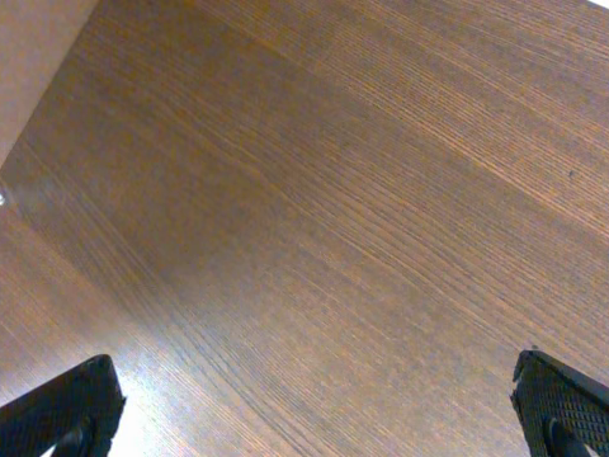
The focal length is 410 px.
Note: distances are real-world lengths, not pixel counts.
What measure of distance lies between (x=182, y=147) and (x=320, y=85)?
14.4 centimetres

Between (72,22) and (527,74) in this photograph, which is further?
(72,22)

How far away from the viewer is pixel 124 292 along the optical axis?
39.8cm

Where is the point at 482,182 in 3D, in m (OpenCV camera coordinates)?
(0.139, -0.036, 0.315)

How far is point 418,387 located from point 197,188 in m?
0.257

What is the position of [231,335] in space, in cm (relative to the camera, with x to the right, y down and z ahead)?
(-6.3, 9.3, 36.2)

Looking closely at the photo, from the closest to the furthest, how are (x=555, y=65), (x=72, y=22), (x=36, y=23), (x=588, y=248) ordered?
(x=588, y=248) < (x=555, y=65) < (x=36, y=23) < (x=72, y=22)

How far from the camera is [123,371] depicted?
1.276 ft

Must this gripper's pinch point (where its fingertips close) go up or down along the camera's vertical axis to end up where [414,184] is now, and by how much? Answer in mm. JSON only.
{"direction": "up", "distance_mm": 69}

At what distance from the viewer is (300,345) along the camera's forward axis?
0.343 metres

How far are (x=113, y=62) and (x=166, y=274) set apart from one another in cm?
23.1

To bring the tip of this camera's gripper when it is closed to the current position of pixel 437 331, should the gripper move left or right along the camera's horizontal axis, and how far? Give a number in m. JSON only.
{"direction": "right", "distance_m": 0.099}

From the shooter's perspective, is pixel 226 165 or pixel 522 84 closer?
pixel 522 84

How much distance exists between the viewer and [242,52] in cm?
39.1

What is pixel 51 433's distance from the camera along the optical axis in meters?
0.074

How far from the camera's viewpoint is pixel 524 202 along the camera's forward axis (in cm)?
30.5

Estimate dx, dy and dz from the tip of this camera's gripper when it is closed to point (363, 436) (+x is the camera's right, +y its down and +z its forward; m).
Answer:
(0.043, 0.129, 0.225)

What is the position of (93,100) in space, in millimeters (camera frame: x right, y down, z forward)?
(-220, -133, 437)

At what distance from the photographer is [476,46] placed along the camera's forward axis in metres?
0.329

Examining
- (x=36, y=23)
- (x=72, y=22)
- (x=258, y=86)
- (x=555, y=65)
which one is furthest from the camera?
(x=72, y=22)

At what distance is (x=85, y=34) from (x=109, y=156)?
5.68 inches

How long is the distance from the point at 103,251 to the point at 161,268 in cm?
6.9

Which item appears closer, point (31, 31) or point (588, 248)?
point (588, 248)

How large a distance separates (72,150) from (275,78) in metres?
0.229

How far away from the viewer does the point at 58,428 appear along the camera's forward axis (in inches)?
2.98

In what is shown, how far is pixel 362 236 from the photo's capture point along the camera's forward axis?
338mm

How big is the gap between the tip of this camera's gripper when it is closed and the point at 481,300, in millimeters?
249
